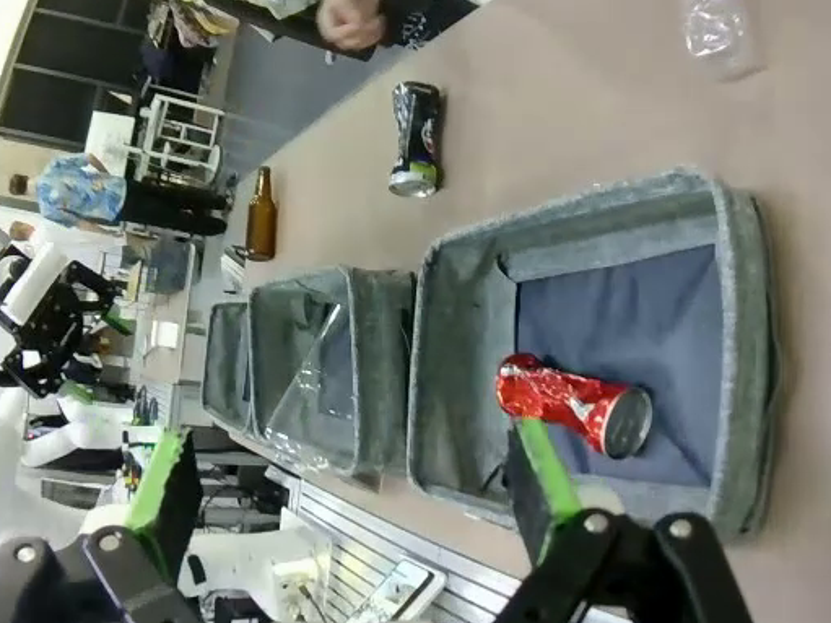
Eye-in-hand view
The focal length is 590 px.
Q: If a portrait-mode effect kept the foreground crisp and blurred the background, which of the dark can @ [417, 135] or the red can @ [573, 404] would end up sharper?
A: The red can
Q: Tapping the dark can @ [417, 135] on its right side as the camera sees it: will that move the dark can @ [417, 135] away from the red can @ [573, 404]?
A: Yes
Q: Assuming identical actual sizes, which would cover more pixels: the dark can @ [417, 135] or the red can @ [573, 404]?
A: The red can
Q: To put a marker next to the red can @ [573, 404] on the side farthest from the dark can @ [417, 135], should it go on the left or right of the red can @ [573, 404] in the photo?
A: Right
